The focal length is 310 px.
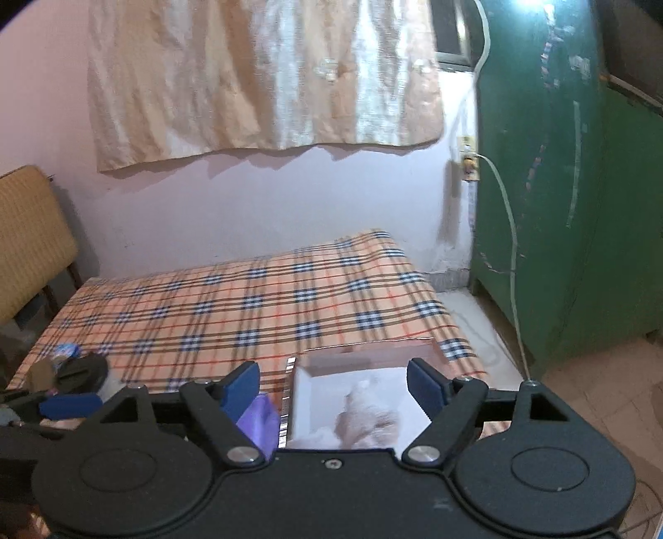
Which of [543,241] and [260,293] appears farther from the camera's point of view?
[543,241]

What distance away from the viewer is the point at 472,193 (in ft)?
3.42

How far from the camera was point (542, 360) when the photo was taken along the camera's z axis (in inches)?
28.37

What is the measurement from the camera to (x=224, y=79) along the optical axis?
2.504 feet

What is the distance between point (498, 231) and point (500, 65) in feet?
1.77

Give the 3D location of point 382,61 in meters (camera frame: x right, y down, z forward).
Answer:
(0.154, -0.731, 0.777)

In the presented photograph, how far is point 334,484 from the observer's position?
49 mm

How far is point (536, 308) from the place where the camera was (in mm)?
737

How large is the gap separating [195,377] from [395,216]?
88.8 cm

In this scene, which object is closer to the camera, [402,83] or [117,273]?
[402,83]

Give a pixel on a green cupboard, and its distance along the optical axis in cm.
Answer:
(580, 207), 50.1 cm

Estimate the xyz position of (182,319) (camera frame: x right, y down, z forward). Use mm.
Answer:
(-272, 49, 504)

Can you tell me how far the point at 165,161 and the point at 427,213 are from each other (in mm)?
964

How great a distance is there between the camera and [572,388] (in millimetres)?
725

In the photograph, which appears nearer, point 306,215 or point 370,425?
point 370,425

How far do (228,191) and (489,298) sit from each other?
1.07 meters

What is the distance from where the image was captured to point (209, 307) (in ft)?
1.74

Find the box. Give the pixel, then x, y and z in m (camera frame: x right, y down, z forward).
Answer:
(365,356), at (0.038, 0.080, 0.378)

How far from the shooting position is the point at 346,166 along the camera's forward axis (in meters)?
0.97
